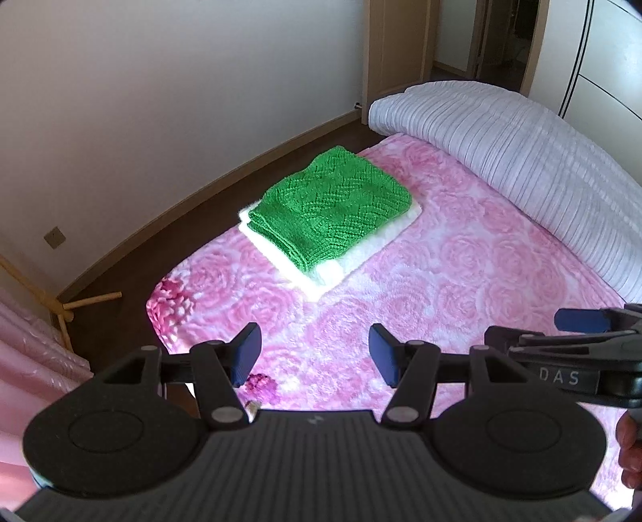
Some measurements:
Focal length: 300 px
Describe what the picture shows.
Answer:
A black gripper with blue-tipped fingers is held over a bed with a pink floral sheet, on which a green knitted item lies on top of a folded white cloth, with a striped cover bunched up to the right.
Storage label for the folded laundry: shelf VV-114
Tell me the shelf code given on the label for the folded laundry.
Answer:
The shelf code is VV-114.
how far away is point [181, 55] from the white garment at [361, 249]
(Unit: centimetres) Just the number.
Answer:
101.4
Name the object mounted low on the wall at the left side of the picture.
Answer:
It is a square wall plate that looks like an outlet cover.
Give the 3D distance separating point [76, 159] and the green knit at [331, 209]. (Unit: centimetres) Just the number.
Answer:
101.8
I'd like the distance from the camera to point [299, 42]. (Unit: centimetres) Just the number.
Answer:
115.2
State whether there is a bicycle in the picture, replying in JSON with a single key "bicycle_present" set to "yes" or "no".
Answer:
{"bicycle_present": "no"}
